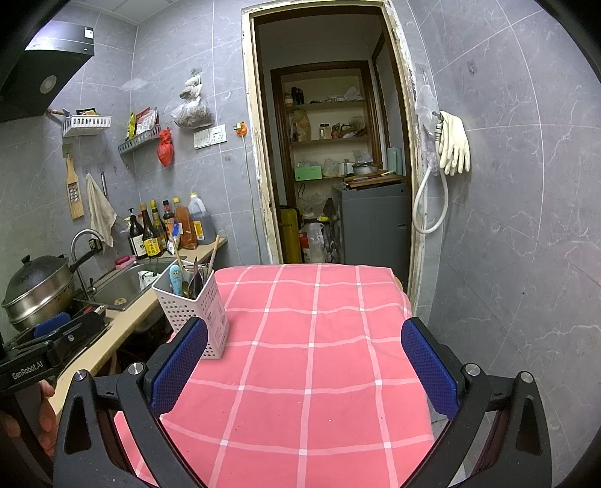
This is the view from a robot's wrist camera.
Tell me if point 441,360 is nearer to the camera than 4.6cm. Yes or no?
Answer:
no
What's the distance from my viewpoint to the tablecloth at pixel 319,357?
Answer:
Close to 36.5cm.
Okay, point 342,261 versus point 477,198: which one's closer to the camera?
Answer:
Point 477,198 is closer.
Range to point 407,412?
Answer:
About 23.5cm.
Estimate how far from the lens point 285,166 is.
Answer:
About 205.4cm.
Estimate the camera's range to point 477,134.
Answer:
Point 477,134 sits about 52.7cm away.
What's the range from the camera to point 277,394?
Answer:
The camera is 29.8cm from point 277,394.
